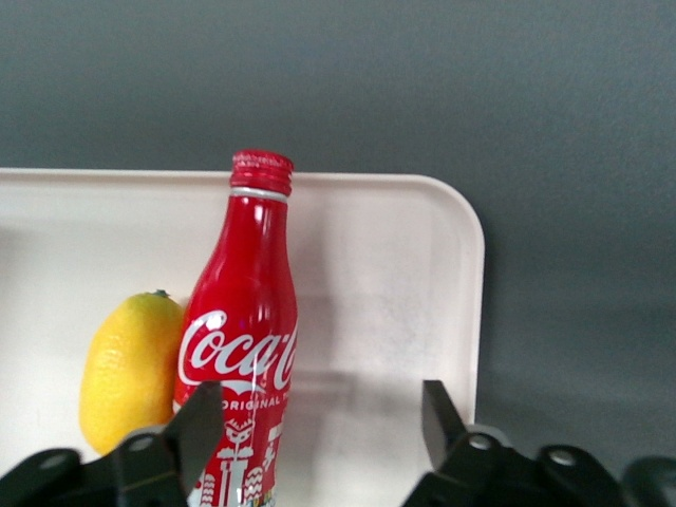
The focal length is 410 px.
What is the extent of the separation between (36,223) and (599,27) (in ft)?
1.10

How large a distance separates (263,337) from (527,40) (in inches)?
7.73

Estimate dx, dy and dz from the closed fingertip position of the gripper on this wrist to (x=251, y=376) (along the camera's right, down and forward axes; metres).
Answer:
(-0.027, -0.004, 0.009)

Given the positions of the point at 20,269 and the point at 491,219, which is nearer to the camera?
the point at 491,219

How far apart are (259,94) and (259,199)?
0.09 metres

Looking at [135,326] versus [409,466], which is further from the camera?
[409,466]

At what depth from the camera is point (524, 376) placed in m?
0.20

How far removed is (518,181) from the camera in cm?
20.5

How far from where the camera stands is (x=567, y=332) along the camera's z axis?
196 millimetres

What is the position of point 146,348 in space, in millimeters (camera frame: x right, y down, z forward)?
(-86, 41, 176)

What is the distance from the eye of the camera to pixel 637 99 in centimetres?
19.7

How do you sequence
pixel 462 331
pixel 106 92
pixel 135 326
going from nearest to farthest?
pixel 135 326
pixel 462 331
pixel 106 92

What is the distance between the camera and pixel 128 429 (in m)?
0.17

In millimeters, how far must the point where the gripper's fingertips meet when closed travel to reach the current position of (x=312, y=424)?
68

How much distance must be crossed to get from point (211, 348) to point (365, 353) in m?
0.08

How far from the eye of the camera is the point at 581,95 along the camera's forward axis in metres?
0.20

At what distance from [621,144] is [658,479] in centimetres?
14.8

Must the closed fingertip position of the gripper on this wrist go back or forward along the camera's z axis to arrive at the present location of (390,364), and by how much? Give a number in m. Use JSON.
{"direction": "forward", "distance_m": 0.053}

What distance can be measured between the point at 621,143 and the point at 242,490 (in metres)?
0.23

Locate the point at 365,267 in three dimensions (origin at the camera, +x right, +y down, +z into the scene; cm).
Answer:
(1.2, 0.7, 21.3)

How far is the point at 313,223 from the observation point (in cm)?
21.9

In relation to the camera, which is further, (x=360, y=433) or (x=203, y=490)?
(x=360, y=433)

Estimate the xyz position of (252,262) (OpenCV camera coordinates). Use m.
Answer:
(-0.037, 0.004, 0.170)

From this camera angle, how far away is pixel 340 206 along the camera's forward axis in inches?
8.55

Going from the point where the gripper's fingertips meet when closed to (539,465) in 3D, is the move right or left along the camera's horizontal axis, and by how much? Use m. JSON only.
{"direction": "right", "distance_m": 0.054}

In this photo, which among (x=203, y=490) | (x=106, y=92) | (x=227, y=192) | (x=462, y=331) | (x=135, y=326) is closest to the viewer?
(x=203, y=490)

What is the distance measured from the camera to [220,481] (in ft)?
0.52
